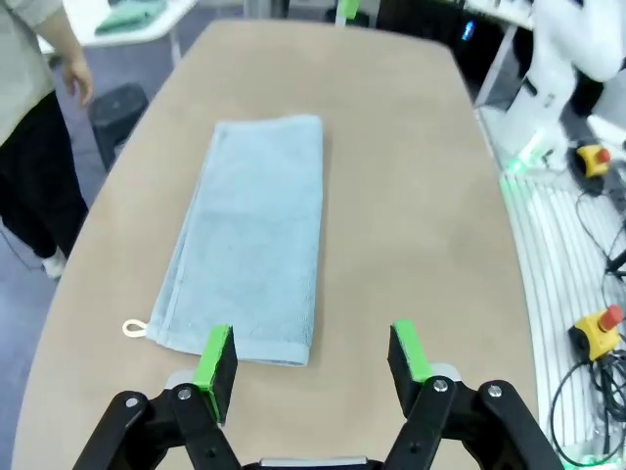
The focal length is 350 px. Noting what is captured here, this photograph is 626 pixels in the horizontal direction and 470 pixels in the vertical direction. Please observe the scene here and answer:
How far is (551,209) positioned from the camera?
0.681 m

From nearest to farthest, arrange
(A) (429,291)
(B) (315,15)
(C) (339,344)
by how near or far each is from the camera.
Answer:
(C) (339,344) < (A) (429,291) < (B) (315,15)

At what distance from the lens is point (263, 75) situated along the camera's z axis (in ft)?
2.017

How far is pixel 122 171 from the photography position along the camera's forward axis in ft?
1.546

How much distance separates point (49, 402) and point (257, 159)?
16.64 inches

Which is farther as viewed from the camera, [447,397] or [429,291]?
[429,291]

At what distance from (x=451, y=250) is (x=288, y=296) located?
218 mm

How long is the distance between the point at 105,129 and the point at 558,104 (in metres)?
1.526

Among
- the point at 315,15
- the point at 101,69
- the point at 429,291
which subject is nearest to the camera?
the point at 429,291

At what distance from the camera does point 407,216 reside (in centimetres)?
45.8

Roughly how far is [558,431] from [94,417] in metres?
0.661

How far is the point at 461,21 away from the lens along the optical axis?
5.510ft

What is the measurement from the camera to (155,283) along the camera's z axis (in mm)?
384

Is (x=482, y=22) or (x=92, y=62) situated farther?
(x=92, y=62)

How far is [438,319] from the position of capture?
1.260 feet

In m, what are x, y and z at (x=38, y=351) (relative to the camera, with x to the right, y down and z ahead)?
(-0.328, 0.131, 0.321)

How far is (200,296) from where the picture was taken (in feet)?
1.243

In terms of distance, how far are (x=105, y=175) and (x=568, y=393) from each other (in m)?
2.046

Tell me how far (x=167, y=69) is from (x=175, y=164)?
7.006 feet

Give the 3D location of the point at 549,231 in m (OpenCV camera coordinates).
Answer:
(0.512, -0.022, 0.647)

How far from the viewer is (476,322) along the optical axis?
384 mm

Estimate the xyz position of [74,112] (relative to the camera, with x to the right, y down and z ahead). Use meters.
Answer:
(-1.628, -0.890, 1.940)

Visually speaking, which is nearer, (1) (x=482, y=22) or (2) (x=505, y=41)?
(2) (x=505, y=41)
